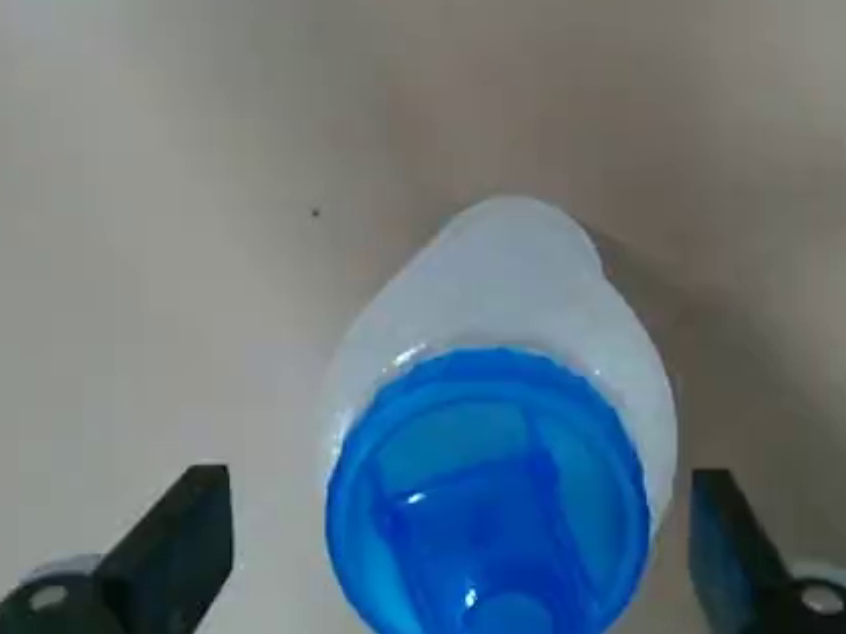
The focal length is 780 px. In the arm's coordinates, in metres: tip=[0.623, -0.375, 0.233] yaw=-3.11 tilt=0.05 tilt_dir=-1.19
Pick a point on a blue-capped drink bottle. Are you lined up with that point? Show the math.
Blue-capped drink bottle: pixel (502, 339)
Going straight down, the gripper lands at: (465, 479)
Gap right in the image ≈ 0.007 m
Gap up in the image ≈ 0.027 m
Image right, in the arm's axes = (cos(yaw), sin(yaw)) = (cos(-3.11), sin(-3.11)) = (-1.000, -0.032)
Image up, in the arm's axes = (-sin(yaw), cos(yaw)) = (0.032, -1.000)
Move = gap right · image right + gap up · image up = 0.007 · (-1.000, -0.032) + 0.027 · (0.032, -1.000) = (-0.006, -0.027) m
Target = tip + move = (0.623, -0.375) + (-0.006, -0.027) = (0.617, -0.402) m
Length of the move = √((-0.006)² + (-0.027)²) = 0.028 m
Lined up (within 0.02 m)? 0.028 ≥ 0.02, so no
